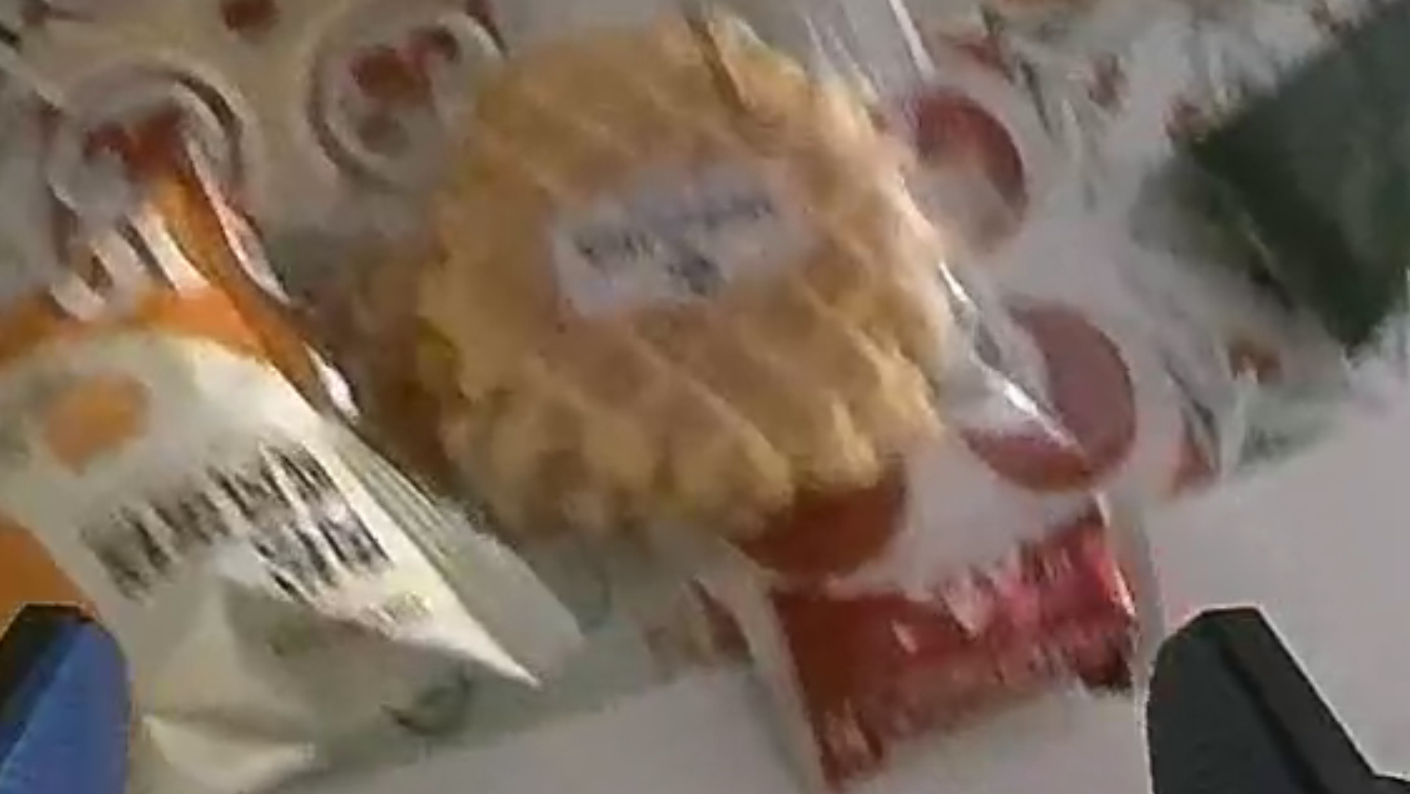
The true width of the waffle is 0.08 meters.
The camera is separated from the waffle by 0.24 meters.
